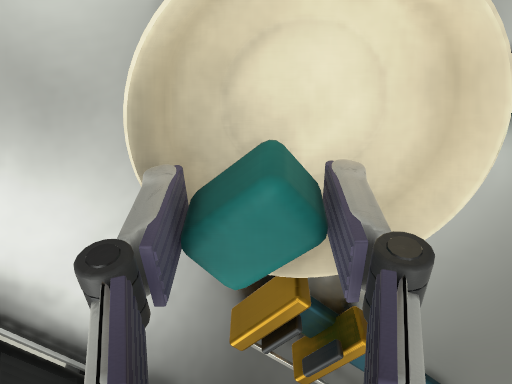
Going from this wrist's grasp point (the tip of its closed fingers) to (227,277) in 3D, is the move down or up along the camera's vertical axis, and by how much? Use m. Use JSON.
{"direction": "down", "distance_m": 0.021}

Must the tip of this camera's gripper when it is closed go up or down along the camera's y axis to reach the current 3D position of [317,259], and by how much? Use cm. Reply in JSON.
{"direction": "down", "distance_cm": 2.5}

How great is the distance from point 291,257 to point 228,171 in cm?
3.5

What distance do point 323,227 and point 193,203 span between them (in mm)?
45

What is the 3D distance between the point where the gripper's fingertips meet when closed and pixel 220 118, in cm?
6.0

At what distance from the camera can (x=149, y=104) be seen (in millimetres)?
146

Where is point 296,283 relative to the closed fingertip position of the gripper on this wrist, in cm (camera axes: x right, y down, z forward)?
(2.3, 4.4, 8.1)

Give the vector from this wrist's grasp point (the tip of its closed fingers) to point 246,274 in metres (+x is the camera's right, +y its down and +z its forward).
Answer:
(-0.003, 0.020, -0.010)

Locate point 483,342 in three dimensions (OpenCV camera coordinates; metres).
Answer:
(0.163, 0.108, 0.283)

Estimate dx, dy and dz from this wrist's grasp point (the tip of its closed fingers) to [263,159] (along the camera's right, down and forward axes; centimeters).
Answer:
(0.3, -1.7, -1.6)

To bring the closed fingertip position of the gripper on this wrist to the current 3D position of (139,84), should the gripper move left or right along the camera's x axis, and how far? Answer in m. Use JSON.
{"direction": "left", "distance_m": 0.039}

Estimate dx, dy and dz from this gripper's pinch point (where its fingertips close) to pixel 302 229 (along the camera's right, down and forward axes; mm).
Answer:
(14, 4, -21)

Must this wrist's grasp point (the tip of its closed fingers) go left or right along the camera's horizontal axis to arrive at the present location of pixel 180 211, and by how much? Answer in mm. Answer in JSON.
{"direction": "left", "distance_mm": 25}

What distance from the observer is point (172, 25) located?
0.128m

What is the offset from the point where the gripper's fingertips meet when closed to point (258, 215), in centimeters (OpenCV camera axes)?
(0.1, 0.0, -2.3)

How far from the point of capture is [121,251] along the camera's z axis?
0.335 ft

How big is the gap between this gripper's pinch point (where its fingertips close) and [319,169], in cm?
6.8

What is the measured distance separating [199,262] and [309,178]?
4.5 cm

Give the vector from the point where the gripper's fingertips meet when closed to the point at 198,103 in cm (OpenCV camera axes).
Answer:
(-2.4, -4.5, 3.3)

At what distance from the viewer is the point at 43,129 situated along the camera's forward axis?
189 millimetres
